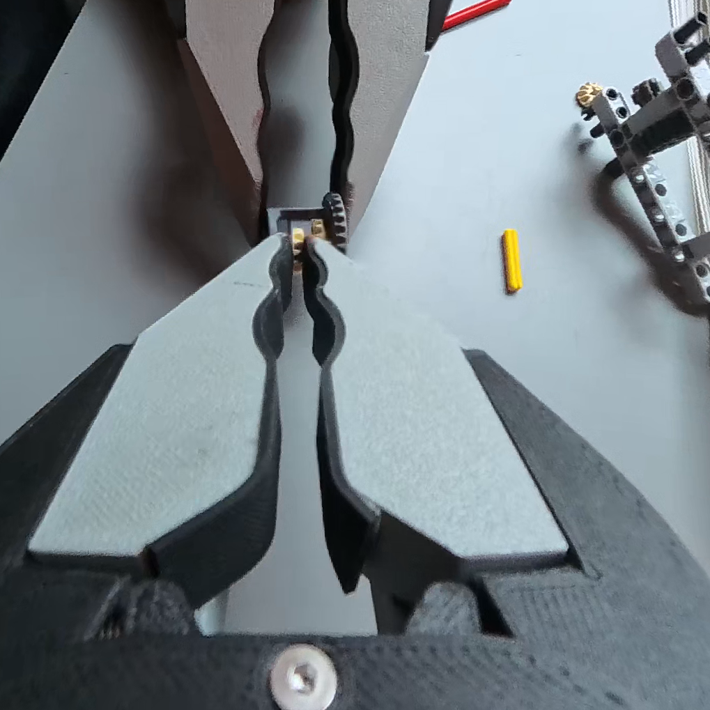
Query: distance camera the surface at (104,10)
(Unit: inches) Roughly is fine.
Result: 8 in.
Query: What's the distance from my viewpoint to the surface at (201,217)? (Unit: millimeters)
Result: 196 mm.
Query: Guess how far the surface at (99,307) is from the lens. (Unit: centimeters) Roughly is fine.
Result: 18 cm.
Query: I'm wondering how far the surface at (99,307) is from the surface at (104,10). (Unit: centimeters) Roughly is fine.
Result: 13 cm.
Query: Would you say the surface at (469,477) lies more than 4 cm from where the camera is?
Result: Yes.
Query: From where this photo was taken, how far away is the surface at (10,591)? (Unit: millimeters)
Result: 60 mm.
